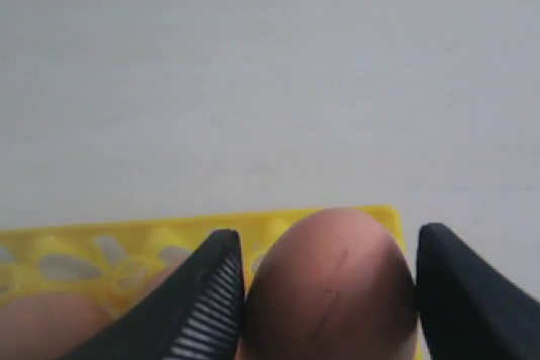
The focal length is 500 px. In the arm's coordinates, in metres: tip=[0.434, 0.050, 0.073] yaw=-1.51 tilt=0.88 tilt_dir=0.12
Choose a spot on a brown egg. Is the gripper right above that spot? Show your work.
Brown egg: at (331, 319)
Where the gripper would land: (328, 264)
Gap right in the picture ≈ 0.001 m
Gap up in the picture ≈ -0.015 m
Picture right, in the arm's axes = (cos(yaw), sin(yaw)) = (cos(-1.51), sin(-1.51)) = (0.061, -0.998)
Picture up, in the arm's axes = (-sin(yaw), cos(yaw)) = (0.998, 0.061)
Move = gap right × picture right + gap up × picture up = 0.001 × (0.061, -0.998) + (-0.015) × (0.998, 0.061) = (-0.015, -0.002) m
New position = tip + move = (0.434, 0.050) + (-0.015, -0.002) = (0.419, 0.048) m
Length of the move = √((-0.015)² + (-0.002)²) = 0.015 m
Lined up (within 0.02 m)? 0.015 < 0.02, so yes
